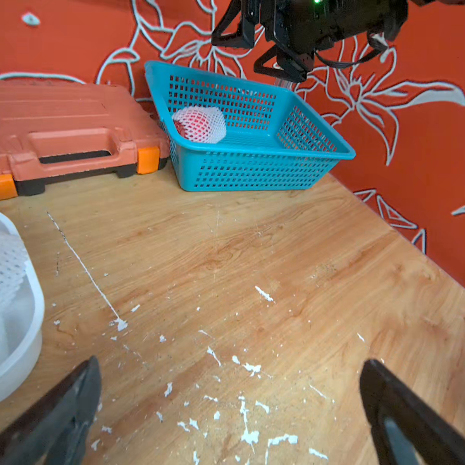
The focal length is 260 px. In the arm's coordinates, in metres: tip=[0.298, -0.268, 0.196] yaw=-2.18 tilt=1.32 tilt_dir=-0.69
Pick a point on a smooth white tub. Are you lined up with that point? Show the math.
Smooth white tub: pixel (35, 314)
Where the gripper would land, going straight down: (168, 459)
Gap right in the picture ~ -0.116 m
Gap up in the picture ~ 0.063 m
Picture right, in the arm's axes = (cos(yaw), sin(yaw)) = (cos(-2.18), sin(-2.18)) = (-0.572, -0.820)
Picture up, in the arm's axes = (-sin(yaw), cos(yaw)) = (0.820, -0.572)
Move = gap right * picture right + gap up * picture up = -0.116 * (-0.572, -0.820) + 0.063 * (0.820, -0.572) = (0.118, 0.059) m
Target = tip + move = (0.298, -0.268) + (0.118, 0.059) = (0.416, -0.209) m
Length of the move = sqrt(0.118**2 + 0.059**2) = 0.132 m
Lined up (within 0.02 m)? 0.132 >= 0.02, so no
